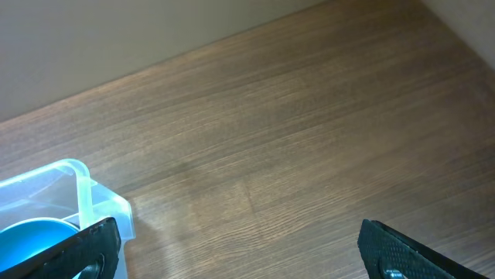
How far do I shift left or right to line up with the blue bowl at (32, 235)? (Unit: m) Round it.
Left 0.29 m.

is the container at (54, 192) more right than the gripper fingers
No.

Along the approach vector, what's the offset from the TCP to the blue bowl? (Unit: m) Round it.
0.17 m.

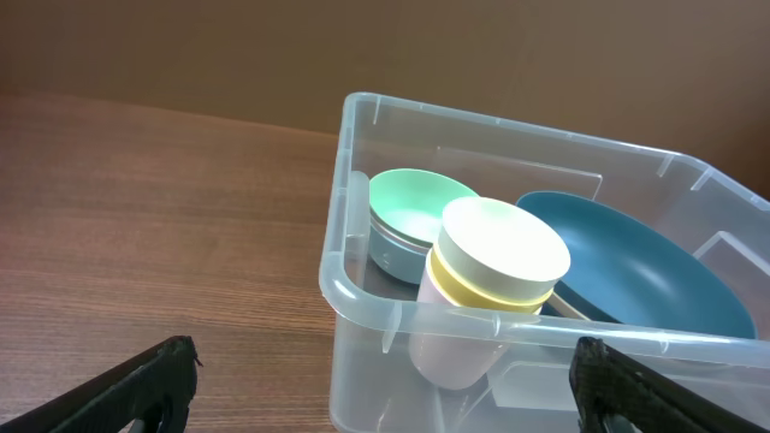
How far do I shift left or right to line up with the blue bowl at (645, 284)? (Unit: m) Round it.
Right 0.26 m.

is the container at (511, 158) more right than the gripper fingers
Yes.

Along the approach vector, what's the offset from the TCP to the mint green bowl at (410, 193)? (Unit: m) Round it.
0.30 m.

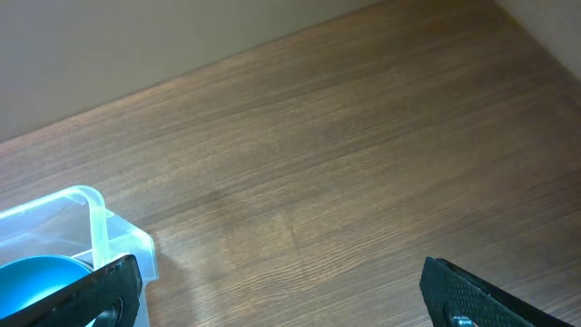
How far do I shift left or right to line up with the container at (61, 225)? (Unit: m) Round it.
Left 0.25 m.

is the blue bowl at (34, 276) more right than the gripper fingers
No.

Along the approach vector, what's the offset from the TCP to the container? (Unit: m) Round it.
0.19 m.

